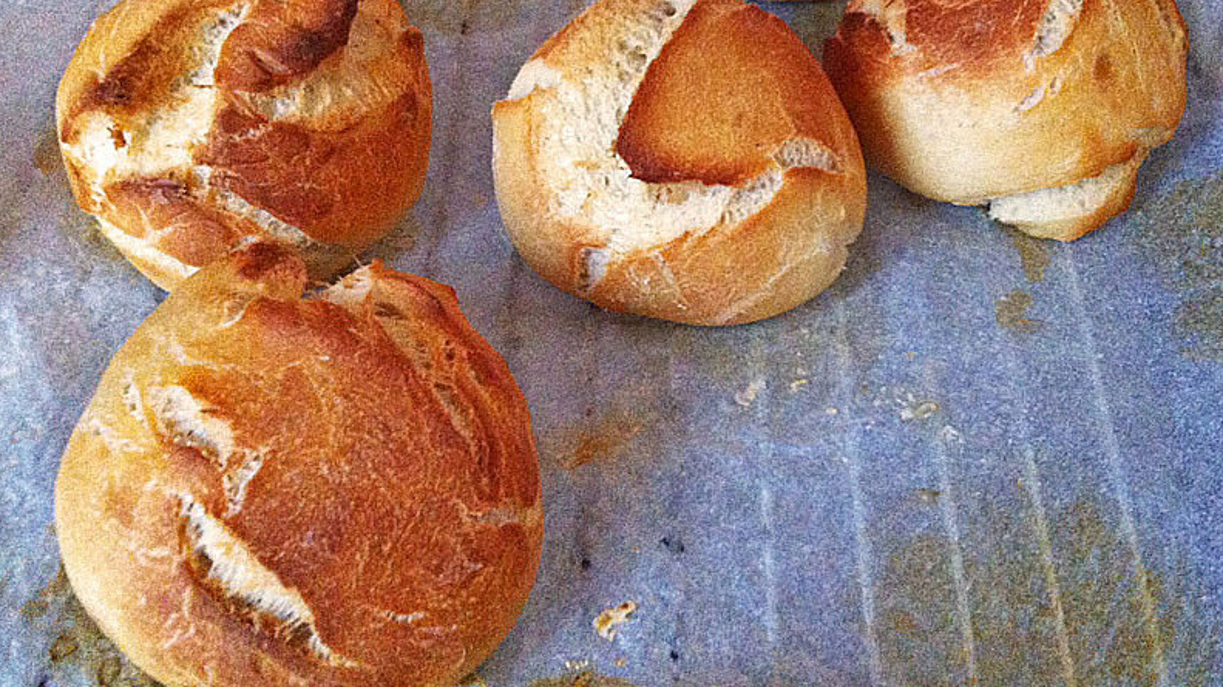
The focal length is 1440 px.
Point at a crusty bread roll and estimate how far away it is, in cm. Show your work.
Pixel: (247, 113)
Edge pixels: (62, 150), (426, 76)
Size in the image = √((426 - 62)² + (150 - 76)²) = 371 px
Actual size ≈ 9.0 cm
Depth = focal length · actual size / size in the image = 1440 · 9.0 / 371 = 34.9 cm
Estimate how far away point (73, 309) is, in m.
0.36
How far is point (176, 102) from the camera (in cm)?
34.3
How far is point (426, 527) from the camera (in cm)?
30.1
